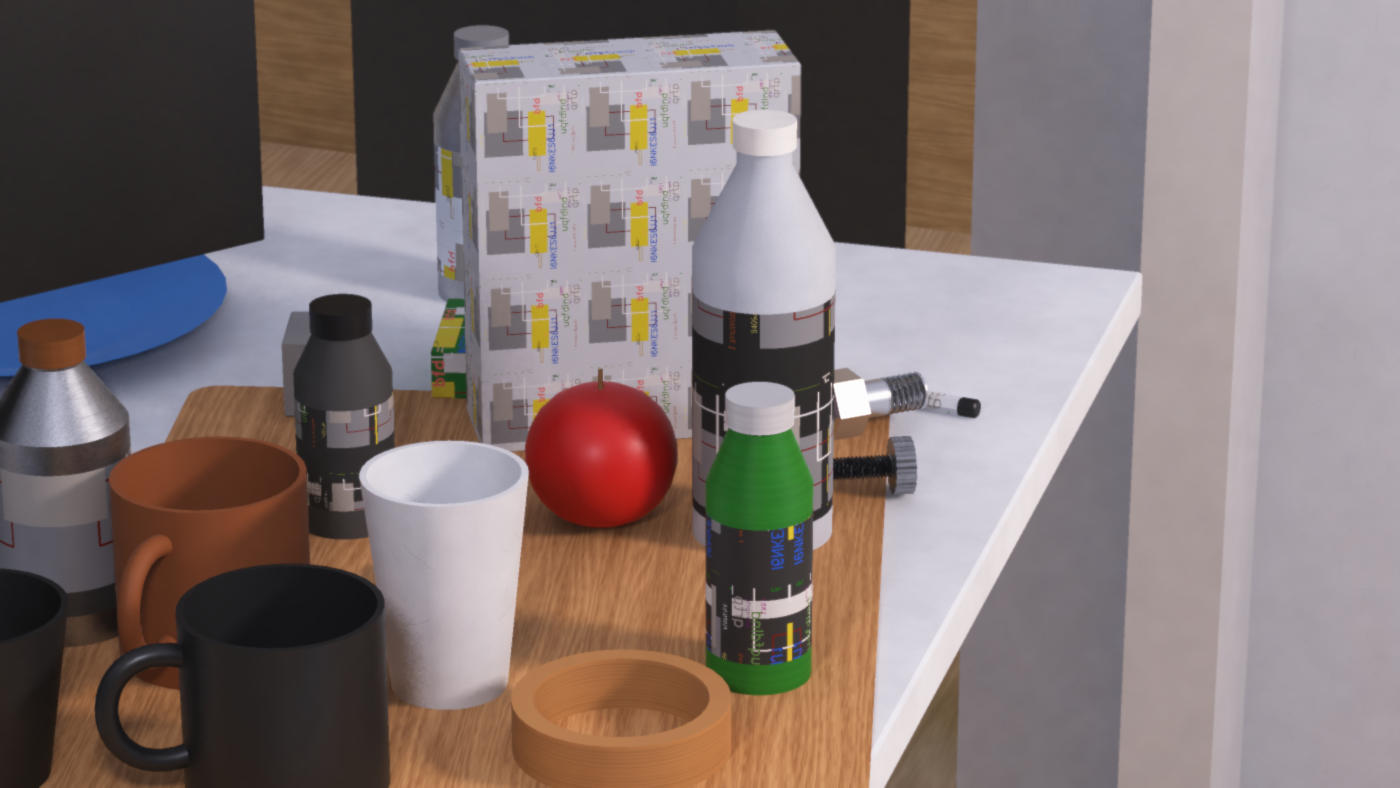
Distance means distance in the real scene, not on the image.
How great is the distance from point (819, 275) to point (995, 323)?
1.175ft

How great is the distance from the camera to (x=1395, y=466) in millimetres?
2998

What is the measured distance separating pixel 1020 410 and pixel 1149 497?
85.4 cm

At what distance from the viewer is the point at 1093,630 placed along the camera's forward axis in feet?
10.241

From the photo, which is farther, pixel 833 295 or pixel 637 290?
pixel 637 290

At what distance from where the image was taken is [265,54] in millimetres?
5084

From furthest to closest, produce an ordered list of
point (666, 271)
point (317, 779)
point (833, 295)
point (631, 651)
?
point (666, 271) > point (833, 295) > point (631, 651) > point (317, 779)

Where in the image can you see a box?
[596, 210]

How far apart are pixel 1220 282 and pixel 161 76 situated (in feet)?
3.585

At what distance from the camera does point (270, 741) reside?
1601 millimetres

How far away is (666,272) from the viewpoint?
1.973m

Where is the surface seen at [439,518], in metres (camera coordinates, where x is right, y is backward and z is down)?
(-0.112, -1.675, 0.053)

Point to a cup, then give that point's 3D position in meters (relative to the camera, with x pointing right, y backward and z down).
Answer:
[446,566], at (-0.109, -1.686, 0.074)

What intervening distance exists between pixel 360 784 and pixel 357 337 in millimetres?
306

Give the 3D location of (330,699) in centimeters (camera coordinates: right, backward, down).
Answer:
(-15.1, -160.1, 12.5)

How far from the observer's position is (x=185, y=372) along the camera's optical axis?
2.102 m

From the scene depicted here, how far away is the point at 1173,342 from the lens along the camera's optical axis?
2837 mm

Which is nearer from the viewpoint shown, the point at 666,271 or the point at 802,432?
the point at 802,432

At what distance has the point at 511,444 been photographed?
6.531 ft
